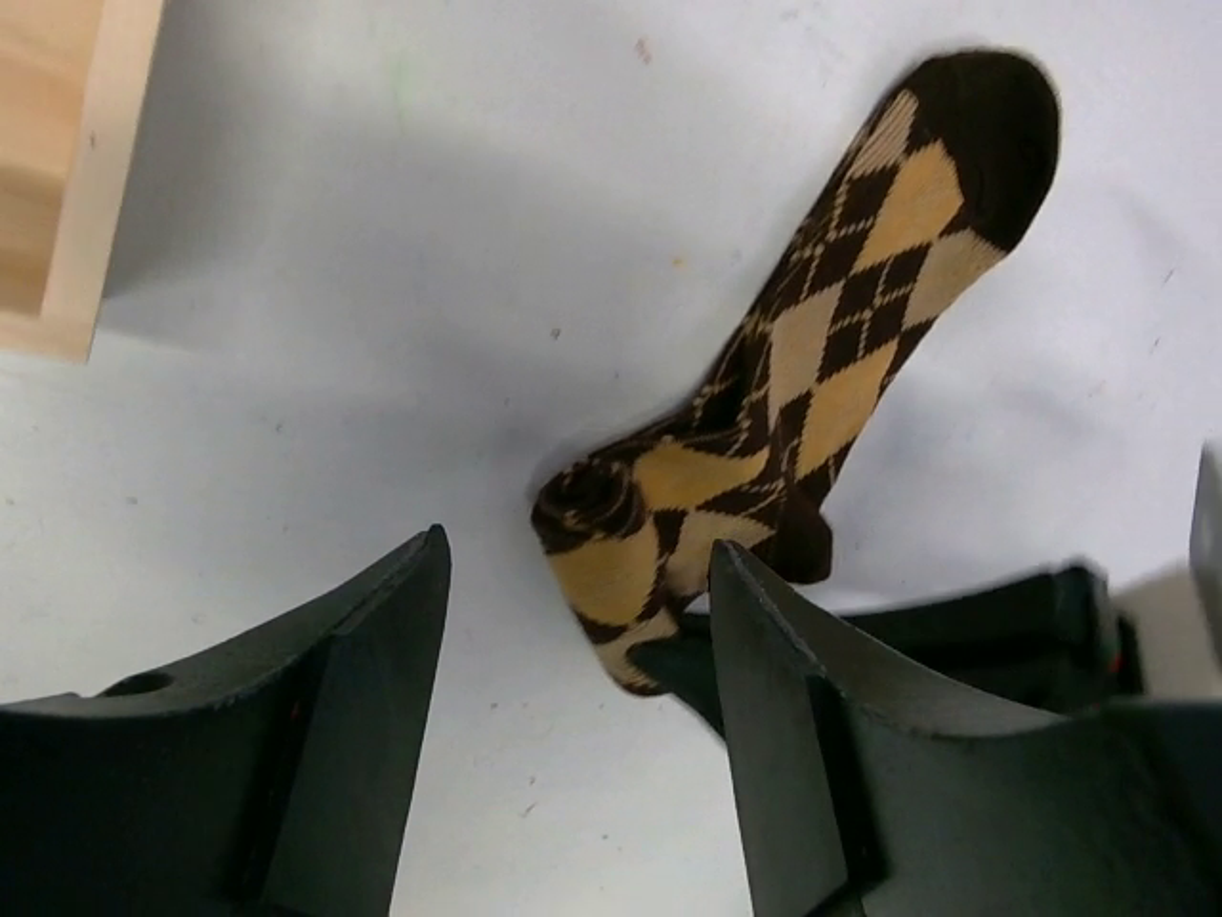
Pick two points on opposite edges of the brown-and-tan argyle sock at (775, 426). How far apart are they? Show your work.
Real span: about 24.4 cm
Opposite edges: (590, 639), (1057, 106)
Apparent span = sqrt((1057 - 590)^2 + (639 - 106)^2) = 709 px
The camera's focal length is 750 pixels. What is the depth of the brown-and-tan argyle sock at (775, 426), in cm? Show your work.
Depth = focal length * real span / apparent span = 750 * 24.4 / 709 = 25.8 cm
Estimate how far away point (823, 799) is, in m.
0.074
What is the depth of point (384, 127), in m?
0.168
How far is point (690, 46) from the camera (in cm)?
19.6
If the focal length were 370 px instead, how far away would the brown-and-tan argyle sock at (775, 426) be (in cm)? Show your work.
Depth = focal length * real span / apparent span = 370 * 24.4 / 709 = 12.7 cm
